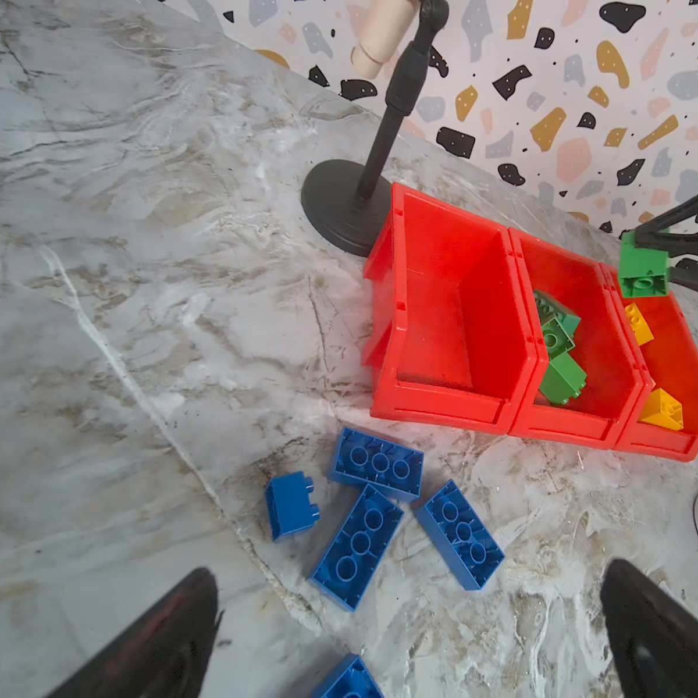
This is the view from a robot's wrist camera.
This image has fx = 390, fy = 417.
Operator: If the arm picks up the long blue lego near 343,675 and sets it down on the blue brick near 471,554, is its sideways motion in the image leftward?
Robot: no
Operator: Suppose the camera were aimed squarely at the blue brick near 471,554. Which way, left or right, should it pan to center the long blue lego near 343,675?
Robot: left
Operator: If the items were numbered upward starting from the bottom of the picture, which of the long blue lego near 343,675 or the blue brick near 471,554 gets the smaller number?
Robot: the long blue lego
